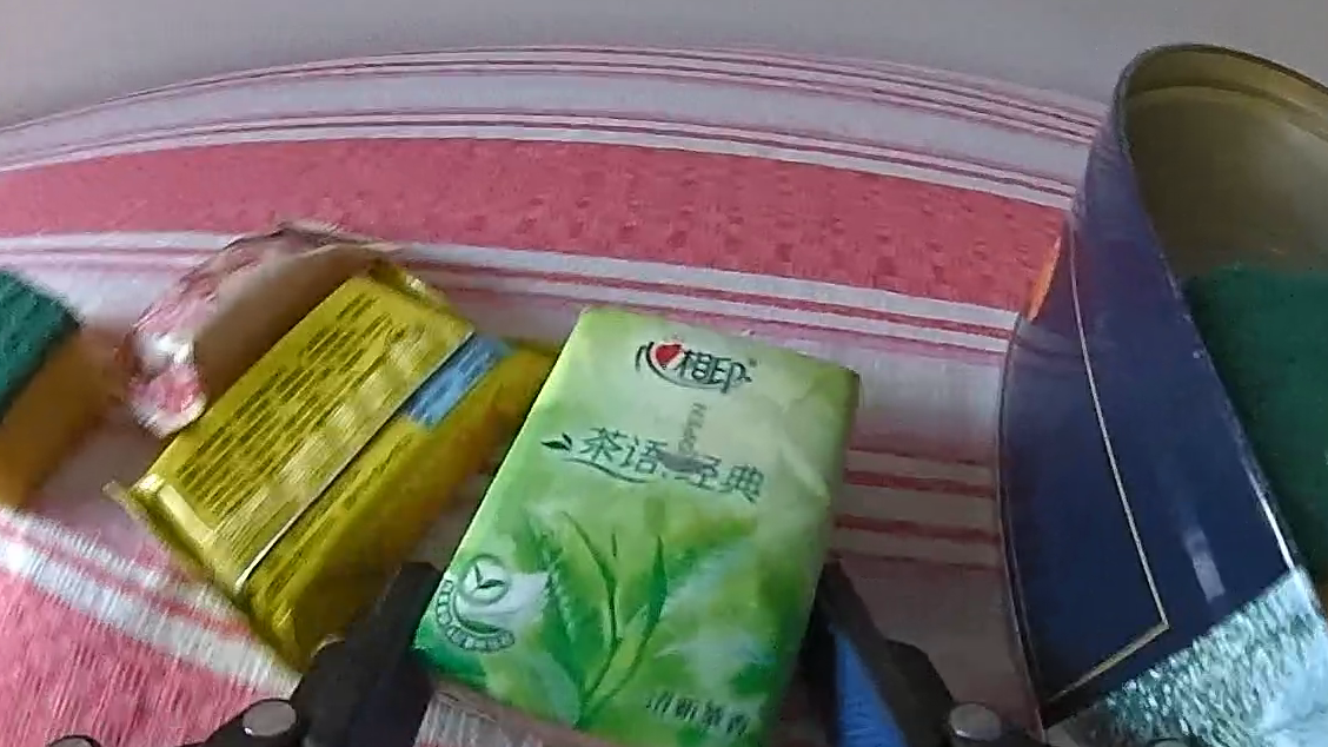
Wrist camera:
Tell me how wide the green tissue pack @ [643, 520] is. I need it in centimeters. 5 centimeters
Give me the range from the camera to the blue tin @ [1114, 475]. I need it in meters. 0.10 meters
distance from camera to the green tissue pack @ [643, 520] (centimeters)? 11 centimeters
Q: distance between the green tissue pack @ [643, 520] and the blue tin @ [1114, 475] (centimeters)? 8 centimeters
